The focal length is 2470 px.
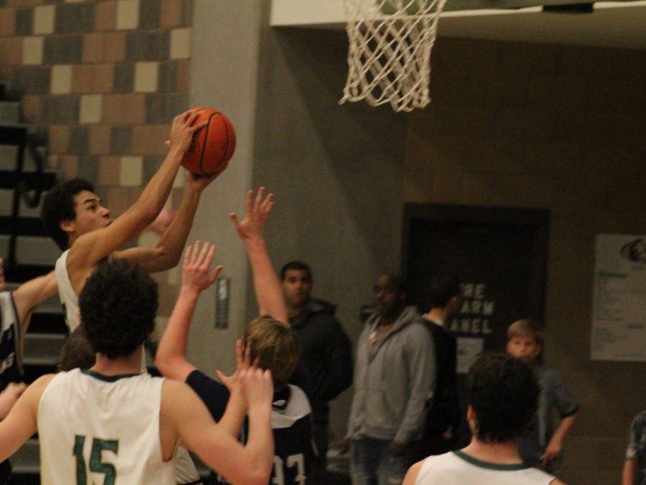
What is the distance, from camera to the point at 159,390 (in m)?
5.85

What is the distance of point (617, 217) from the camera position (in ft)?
52.7

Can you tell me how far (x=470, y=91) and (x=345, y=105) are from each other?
88 centimetres

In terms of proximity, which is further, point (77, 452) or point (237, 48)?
point (237, 48)

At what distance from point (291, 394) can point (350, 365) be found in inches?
251

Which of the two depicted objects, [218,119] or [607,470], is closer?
[218,119]

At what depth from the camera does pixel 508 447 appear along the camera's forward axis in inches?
234

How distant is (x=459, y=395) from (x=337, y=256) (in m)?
1.33

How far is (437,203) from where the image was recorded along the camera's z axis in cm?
1572

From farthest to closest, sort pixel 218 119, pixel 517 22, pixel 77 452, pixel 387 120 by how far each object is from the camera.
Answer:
pixel 387 120, pixel 517 22, pixel 218 119, pixel 77 452

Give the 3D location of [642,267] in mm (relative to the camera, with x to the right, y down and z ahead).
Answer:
(2085, 161, 16106)

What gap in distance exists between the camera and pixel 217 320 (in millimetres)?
14677

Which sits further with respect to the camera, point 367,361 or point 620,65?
point 620,65

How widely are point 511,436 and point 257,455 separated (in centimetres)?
63

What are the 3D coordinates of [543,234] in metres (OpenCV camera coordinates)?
(1.43, -0.05, 15.95)

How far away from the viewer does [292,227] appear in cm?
1496

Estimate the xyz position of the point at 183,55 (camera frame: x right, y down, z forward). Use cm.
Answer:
(-87, -117, 1537)

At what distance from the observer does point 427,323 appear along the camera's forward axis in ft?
44.1

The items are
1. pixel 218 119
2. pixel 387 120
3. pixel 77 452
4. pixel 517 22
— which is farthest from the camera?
pixel 387 120

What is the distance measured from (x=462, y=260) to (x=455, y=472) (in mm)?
10145

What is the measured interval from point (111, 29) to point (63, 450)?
10648mm

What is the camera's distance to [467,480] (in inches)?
231

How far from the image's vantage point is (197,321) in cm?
1486
